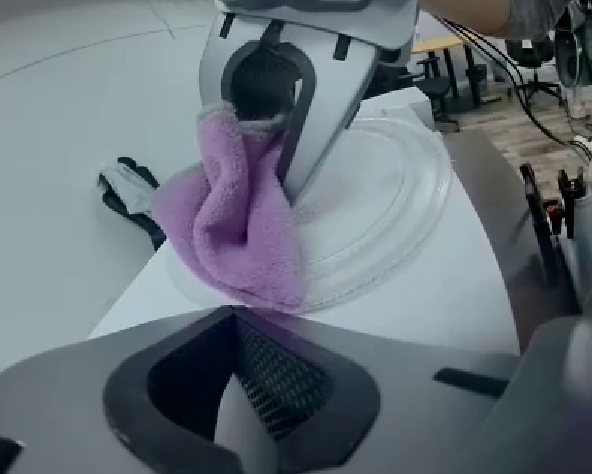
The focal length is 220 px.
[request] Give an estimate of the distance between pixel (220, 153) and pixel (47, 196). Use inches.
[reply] 66.8
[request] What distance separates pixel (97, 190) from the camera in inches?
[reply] 46.0
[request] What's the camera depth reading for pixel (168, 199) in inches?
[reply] 4.2
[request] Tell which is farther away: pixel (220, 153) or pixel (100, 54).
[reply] pixel (100, 54)
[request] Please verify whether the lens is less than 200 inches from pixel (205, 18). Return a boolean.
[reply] True
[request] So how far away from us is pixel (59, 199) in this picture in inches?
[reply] 36.7
